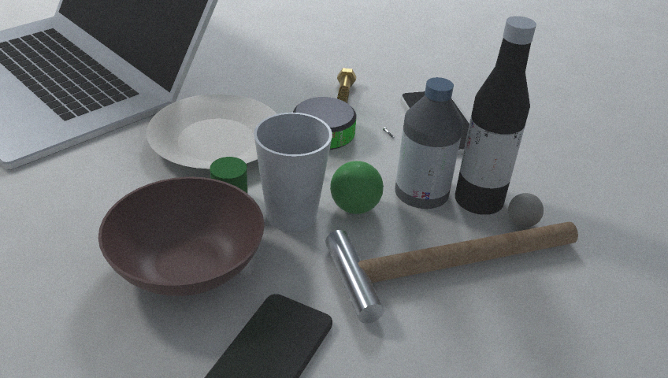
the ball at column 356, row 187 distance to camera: 757 millimeters.
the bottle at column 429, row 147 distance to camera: 757 millimeters.
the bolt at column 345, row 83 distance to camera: 997 millimeters.
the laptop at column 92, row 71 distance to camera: 1001 millimeters.
